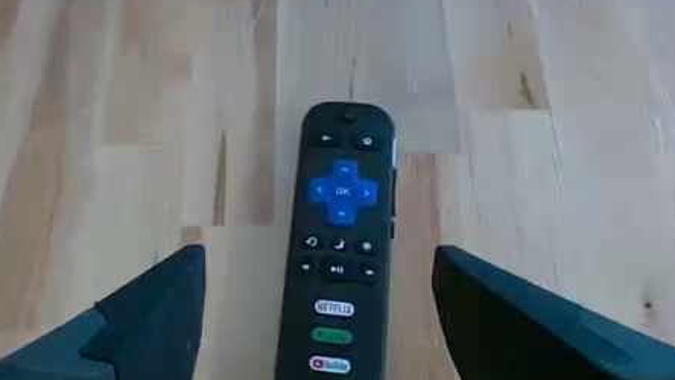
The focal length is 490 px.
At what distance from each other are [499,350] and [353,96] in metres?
0.177

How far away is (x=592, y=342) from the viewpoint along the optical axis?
69 mm

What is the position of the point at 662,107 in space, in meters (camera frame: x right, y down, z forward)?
(0.150, -0.039, 0.245)

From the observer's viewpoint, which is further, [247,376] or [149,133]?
[149,133]

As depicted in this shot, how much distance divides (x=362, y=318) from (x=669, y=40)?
20.7cm

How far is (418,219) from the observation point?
0.224m

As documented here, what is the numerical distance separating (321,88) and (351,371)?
5.23 inches

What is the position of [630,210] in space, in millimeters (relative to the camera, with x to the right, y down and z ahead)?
(127, 9, 228)

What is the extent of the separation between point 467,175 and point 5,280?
21.6 centimetres

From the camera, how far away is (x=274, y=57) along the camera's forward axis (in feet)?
0.822

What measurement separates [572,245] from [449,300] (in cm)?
14.5

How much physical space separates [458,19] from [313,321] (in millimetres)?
171

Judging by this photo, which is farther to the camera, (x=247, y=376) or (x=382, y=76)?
(x=382, y=76)

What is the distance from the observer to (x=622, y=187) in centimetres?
23.2

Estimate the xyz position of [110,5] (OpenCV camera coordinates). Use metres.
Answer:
(-0.126, -0.102, 0.259)

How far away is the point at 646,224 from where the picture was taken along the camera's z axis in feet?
0.743

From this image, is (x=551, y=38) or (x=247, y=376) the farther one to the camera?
(x=551, y=38)

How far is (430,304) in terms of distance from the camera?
8.36 inches

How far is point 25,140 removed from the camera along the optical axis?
23.1cm

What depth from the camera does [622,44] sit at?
0.256 m

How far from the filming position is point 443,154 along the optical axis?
0.771 feet
